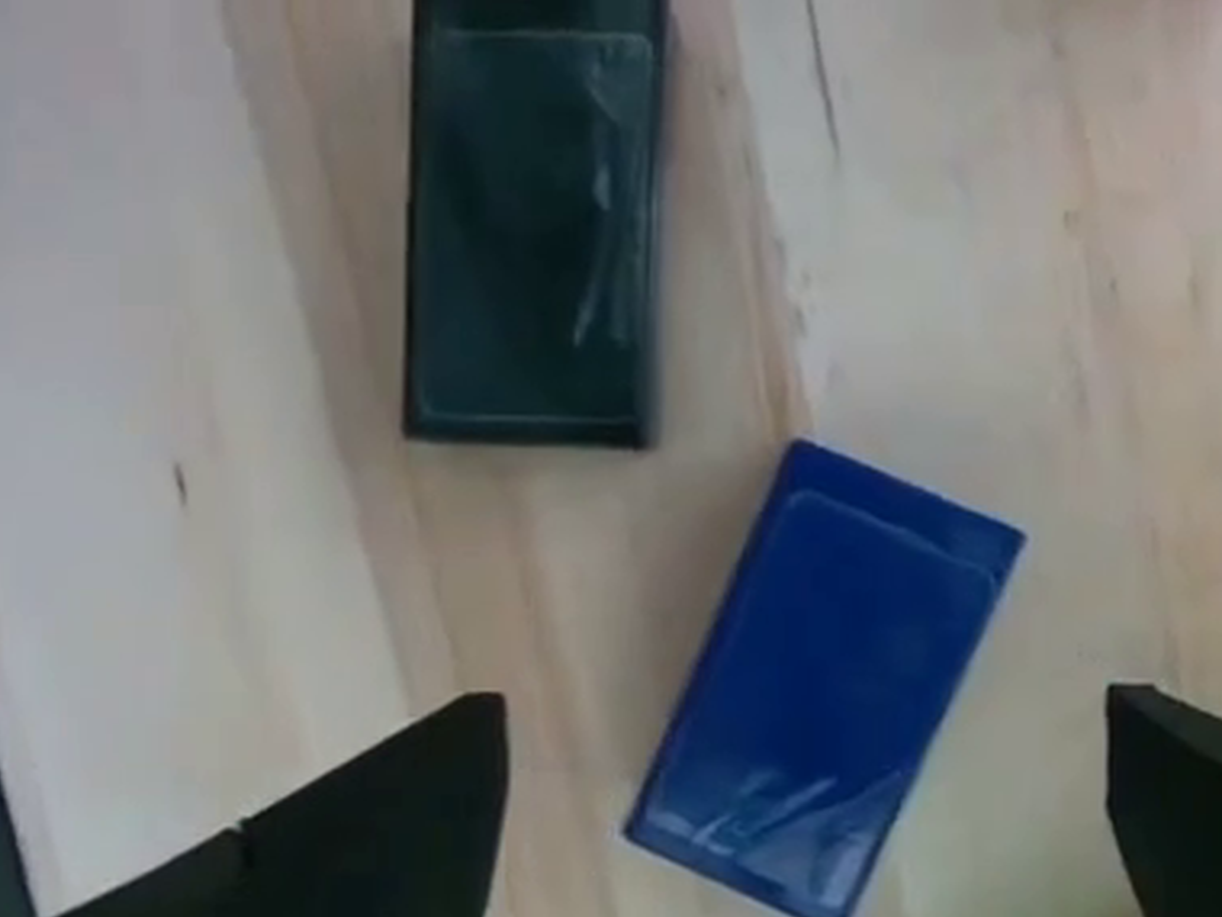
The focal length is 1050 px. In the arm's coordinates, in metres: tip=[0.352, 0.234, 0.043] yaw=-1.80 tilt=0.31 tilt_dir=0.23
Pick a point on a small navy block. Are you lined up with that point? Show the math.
Small navy block: at (860, 596)
Where the gripper would land: (845, 678)
Gap right in the image: about 0.001 m
Gap up in the image: about 0.012 m
Image right, in the arm's axes = (cos(yaw), sin(yaw)) = (cos(-1.80), sin(-1.80)) = (-0.227, -0.974)
Image up, in the arm's axes = (-sin(yaw), cos(yaw)) = (0.974, -0.227)
Move = gap right * image right + gap up * image up = 0.001 * (-0.227, -0.974) + 0.012 * (0.974, -0.227) = (0.011, -0.004) m
Target = tip + move = (0.352, 0.234) + (0.011, -0.004) = (0.363, 0.230) m
Length of the move = sqrt(0.011^2 + (-0.004)^2) = 0.012 m
Lined up (within 0.02 m)? 0.012 < 0.02, so yes
